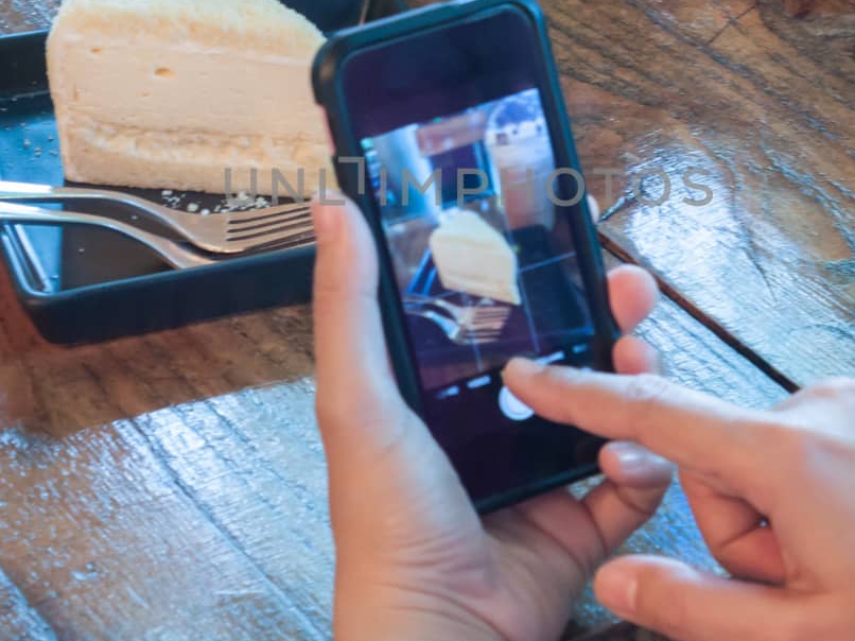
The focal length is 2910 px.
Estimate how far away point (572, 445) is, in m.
0.776
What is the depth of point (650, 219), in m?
0.894
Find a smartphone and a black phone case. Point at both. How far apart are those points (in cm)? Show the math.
Smartphone: pixel (472, 228), depth ≈ 77.0 cm
Black phone case: pixel (560, 144), depth ≈ 78.3 cm
Offset in the image plane ≈ 3.2 cm
Depth offset = 78.3 - 77.0 = 1.3 cm
Total distance = √(offset in the image plane² + depth offset²) = √(3.2² + 1.3²) = 3.5 cm
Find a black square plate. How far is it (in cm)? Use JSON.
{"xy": [102, 257], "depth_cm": 86.8}
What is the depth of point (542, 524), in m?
0.767
